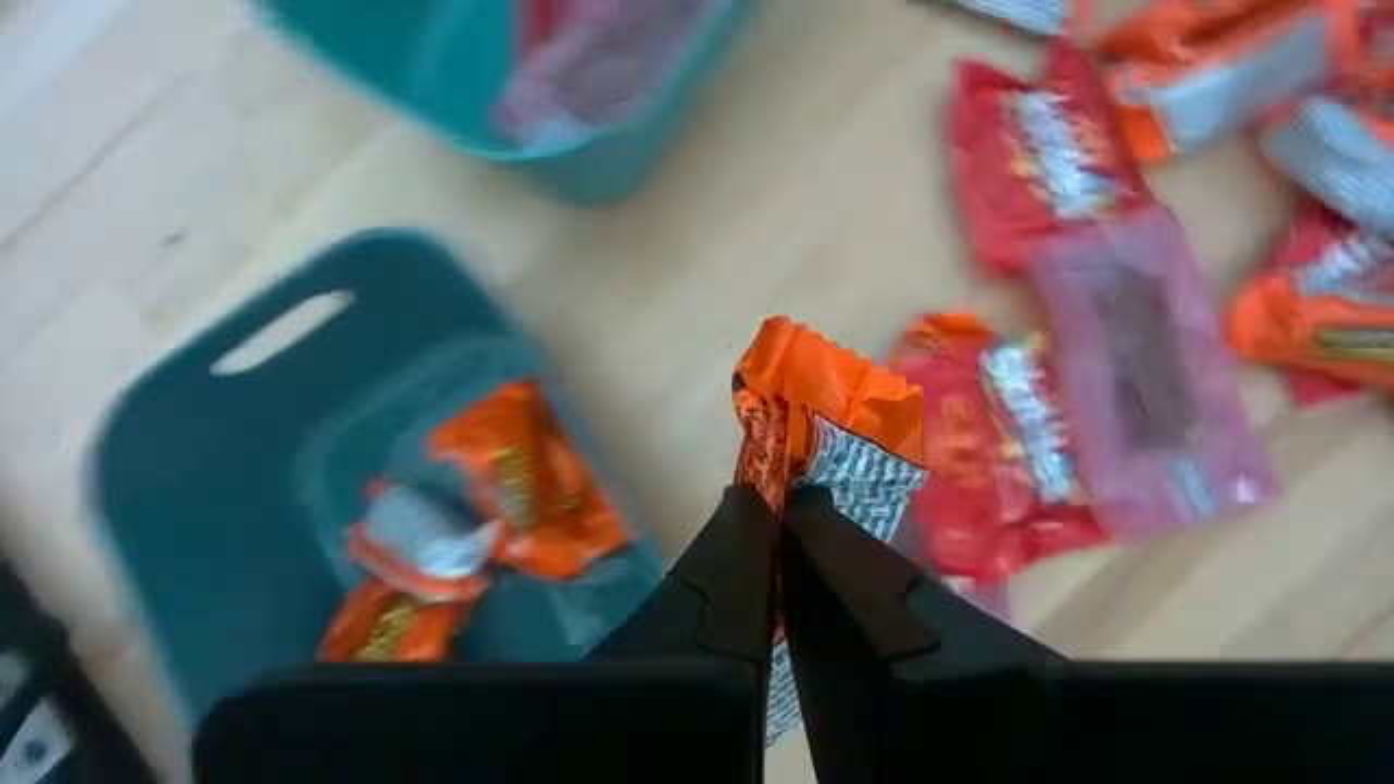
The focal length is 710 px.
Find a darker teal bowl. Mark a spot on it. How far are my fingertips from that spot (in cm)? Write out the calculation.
Where the fingertips would meet: at (768, 521), depth: about 11.0 cm
Darker teal bowl: at (197, 456), depth: about 25.0 cm
Ahead = object depth - fingertip depth = 25.0 - 11.0 = 14.0 cm
Right of the fingertips: about -19.2 cm
Down from the fingertips: about 0.2 cm
Total distance = sqrt(ahead^2 + right^2 + down^2) = sqrt(14.0^2 + (-19.2)^2 + 0.2^2) = 23.8 cm
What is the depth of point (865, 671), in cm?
6.3
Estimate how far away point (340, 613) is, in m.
0.272
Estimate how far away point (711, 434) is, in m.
0.276
